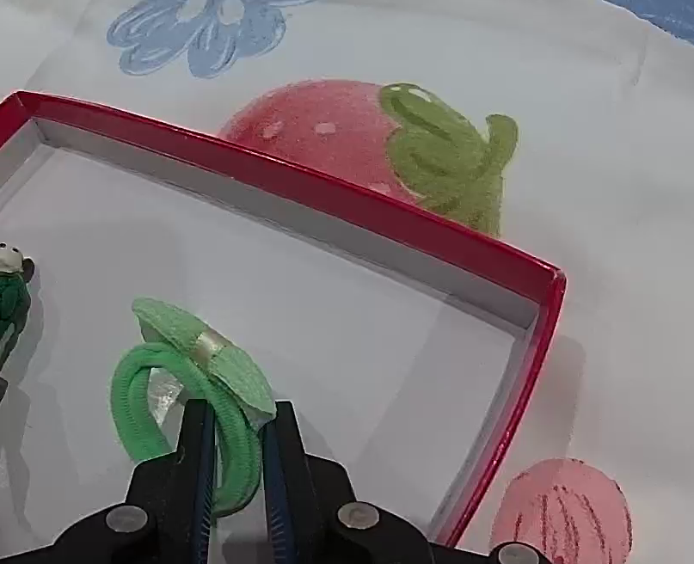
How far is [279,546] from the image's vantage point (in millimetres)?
80

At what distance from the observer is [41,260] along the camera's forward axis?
15.8 centimetres

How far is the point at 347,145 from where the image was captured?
159 mm

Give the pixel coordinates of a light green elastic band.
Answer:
(161,407)

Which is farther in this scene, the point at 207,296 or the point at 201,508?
the point at 207,296

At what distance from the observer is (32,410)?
0.133 meters

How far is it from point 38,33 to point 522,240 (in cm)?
23.6

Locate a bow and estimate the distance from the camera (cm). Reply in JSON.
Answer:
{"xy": [208, 347], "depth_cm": 12.2}

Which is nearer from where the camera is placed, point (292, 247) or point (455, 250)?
point (455, 250)

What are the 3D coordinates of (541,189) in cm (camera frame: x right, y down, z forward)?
(5.8, -2.6, 14.8)

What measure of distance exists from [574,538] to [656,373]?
49 millimetres

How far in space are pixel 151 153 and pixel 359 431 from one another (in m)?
0.111

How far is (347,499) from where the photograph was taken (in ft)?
0.288

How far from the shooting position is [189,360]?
0.122 meters

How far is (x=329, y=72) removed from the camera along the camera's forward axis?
0.176 metres

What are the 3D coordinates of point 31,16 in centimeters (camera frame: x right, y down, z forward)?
(-15.5, -14.0, 21.2)

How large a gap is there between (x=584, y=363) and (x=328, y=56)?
132mm

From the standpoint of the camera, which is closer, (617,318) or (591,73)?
(617,318)

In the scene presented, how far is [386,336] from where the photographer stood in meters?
0.139
